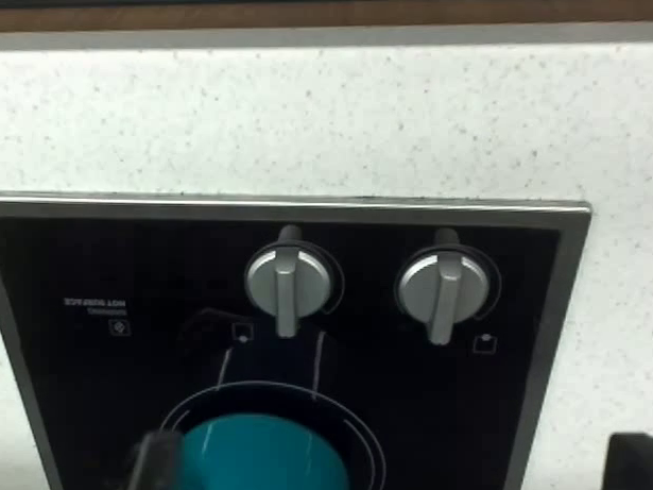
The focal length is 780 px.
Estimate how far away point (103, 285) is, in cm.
40.9
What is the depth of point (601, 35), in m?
0.305
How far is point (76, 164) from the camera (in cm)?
37.2
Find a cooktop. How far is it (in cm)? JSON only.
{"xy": [346, 316], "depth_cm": 40.0}
